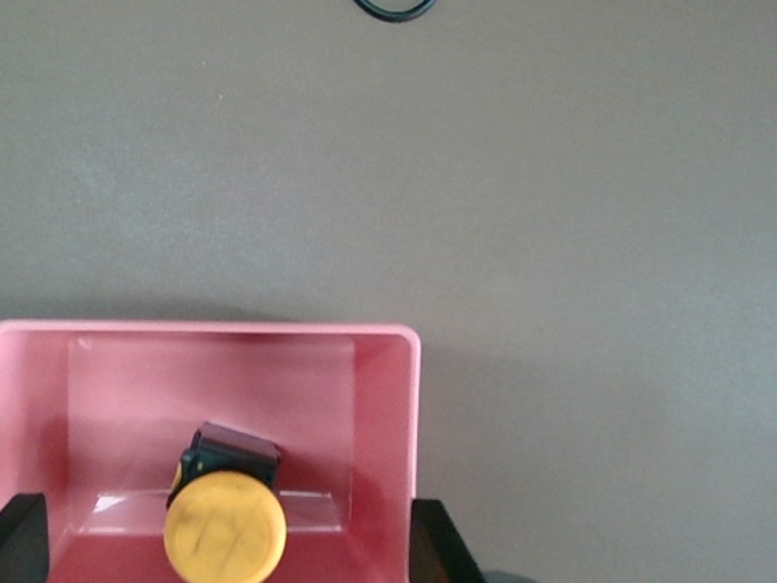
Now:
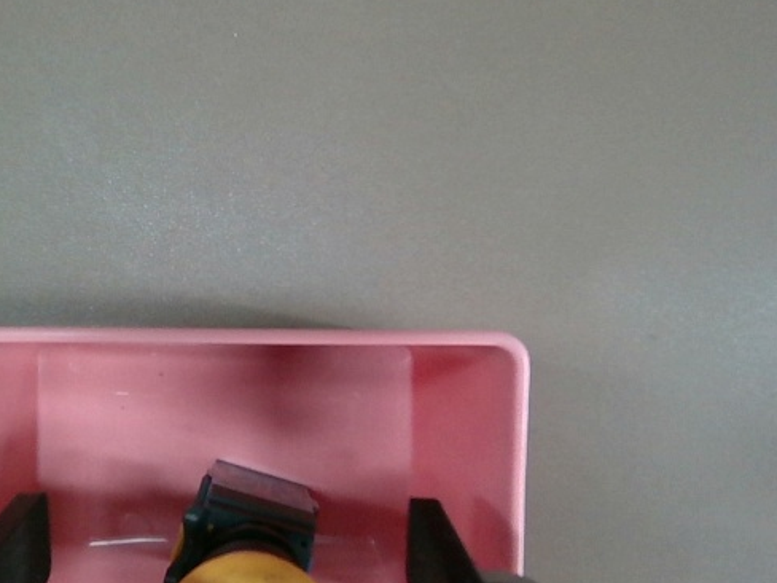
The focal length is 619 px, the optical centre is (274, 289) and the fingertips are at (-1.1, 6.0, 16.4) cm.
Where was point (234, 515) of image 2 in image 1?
[217, 457]
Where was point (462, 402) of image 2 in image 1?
[381, 378]
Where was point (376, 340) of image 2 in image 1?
[319, 329]
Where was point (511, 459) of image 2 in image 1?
[409, 420]
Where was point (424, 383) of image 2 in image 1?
[360, 364]
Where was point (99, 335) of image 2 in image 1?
[118, 325]
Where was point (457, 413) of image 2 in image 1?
[379, 387]
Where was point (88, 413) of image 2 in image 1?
[109, 387]
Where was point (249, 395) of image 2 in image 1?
[230, 373]
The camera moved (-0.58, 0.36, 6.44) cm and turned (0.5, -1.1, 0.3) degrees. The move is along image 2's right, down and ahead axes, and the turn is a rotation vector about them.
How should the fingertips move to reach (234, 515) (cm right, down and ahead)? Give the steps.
Match in image 1: (217, 457)
Lens distortion: small
With the camera's turn undone = (217, 457) rotated by (-0.5, 1.1, -0.3) degrees = (230, 463)
Disparity in y = 463 − 515 = -52 px
Pixels from centre = 463 − 289 = 174 px
Depth = (focal length × move down − pixels from centre × move ahead) ÷ disparity = (619 × 0.36 − 174 × 6.44) ÷ (-52) = (222.84 − 1120.56) ÷ (-52) = -897.72 ÷ (-52) = 17.3 cm
Right of the camera = (x − centre x) × depth ÷ focal length = (234 − 274) × 17.3 ÷ 619 = -1.1 cm
Down from the camera = (y − centre y) × depth ÷ focal length = (515 − 289) × 17.3 ÷ 619 = 6.3 cm
From the fingertips = (right, down, depth) − fingertips = (-1.1, 6.3, 17.3) − (-1.1, 6.0, 16.4) = (0.0, 0.3, 0.9) cm
Between the fingers? maybe
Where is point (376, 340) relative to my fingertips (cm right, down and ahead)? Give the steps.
Match in image 1: (319, 329)
Lens distortion: small
With the camera's turn undone = (319, 329) rotated by (-0.5, 1.1, -0.3) degrees = (331, 334)
Disparity in x = 331 − 376 = -45 px
Pixels from centre = 331 − 274 = 57 px
Depth = (focal length × move right − pixels from centre × move ahead) ÷ disparity = (619 × (-0.58) − 57 × 6.44) ÷ (-45) = (-359.02 − 367.08) ÷ (-45) = -726.1 ÷ (-45) = 16.1 cm
Right of the camera = (x − centre x) × depth ÷ focal length = (376 − 274) × 16.1 ÷ 619 = 2.7 cm
Down from the camera = (y − centre y) × depth ÷ focal length = (340 − 289) × 16.1 ÷ 619 = 1.3 cm
From the fingertips = (right, down, depth) − fingertips = (2.7, 1.3, 16.1) − (-1.1, 6.0, 16.4) = (3.8, -4.7, -0.3) cm
Between the fingers? no
